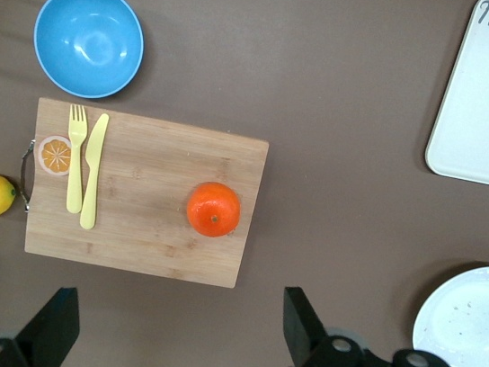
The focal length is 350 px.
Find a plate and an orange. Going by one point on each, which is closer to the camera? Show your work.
Plate: at (451, 321), depth ~ 57.7 cm
Orange: at (214, 206), depth ~ 46.2 cm
Compare the depths: 46.2 < 57.7
Closer: orange
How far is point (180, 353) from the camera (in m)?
0.58
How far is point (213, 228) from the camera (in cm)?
47.1
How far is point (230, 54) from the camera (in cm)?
48.7
